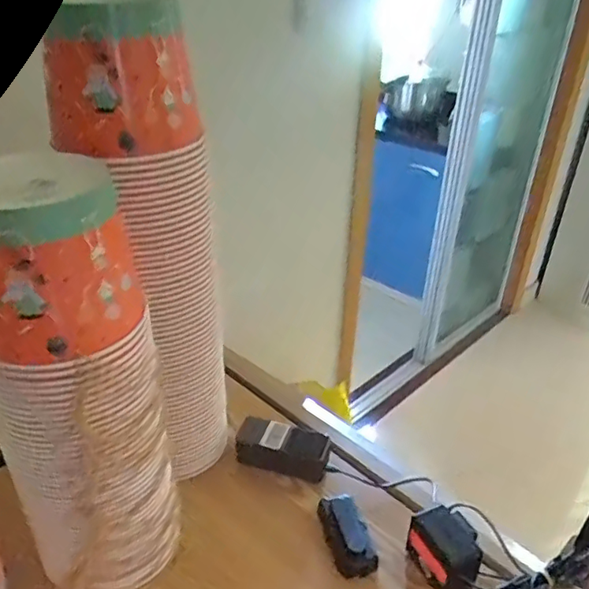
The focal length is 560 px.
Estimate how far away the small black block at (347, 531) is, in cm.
71.5
